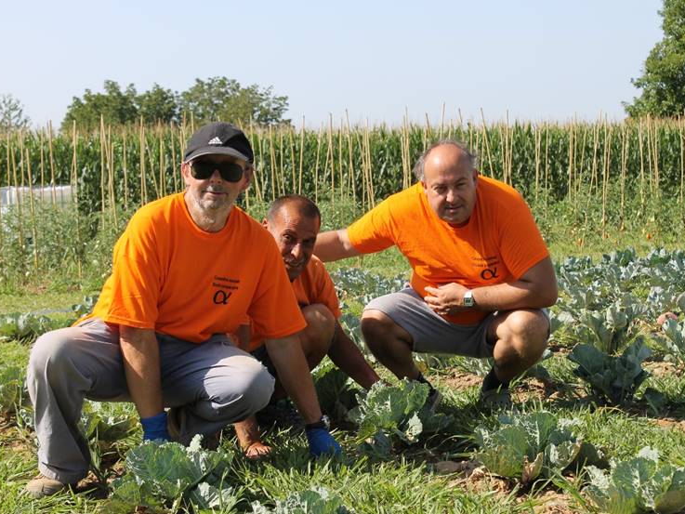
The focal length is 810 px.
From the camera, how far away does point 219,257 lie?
11.4 ft

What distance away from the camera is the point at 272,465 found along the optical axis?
134 inches

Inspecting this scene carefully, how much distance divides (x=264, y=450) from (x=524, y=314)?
1.44 meters

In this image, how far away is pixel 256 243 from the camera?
353 centimetres

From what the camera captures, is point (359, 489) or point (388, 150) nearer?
point (359, 489)

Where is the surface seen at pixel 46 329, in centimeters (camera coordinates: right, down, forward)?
(-244, 60, 666)

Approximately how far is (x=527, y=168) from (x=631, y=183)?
2993 millimetres

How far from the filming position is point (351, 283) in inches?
321

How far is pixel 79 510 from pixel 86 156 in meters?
14.7

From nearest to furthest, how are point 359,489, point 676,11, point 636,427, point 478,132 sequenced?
point 359,489 < point 636,427 < point 478,132 < point 676,11

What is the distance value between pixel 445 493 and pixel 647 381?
69.3 inches

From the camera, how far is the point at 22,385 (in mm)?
4326

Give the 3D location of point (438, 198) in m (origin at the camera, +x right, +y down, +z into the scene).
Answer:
(0.47, -0.29, 3.98)

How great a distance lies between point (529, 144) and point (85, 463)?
16342 millimetres

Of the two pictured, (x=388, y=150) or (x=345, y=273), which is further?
(x=388, y=150)

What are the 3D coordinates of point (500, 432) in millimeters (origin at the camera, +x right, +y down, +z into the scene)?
(609, 677, 3101)

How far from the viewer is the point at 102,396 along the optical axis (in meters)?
3.49

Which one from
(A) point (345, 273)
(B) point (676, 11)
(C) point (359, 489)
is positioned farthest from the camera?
(B) point (676, 11)

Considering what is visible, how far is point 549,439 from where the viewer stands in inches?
124

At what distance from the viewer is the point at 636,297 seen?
6.09 metres

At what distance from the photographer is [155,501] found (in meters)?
2.96

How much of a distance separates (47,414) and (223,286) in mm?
869

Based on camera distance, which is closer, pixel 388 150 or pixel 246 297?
pixel 246 297
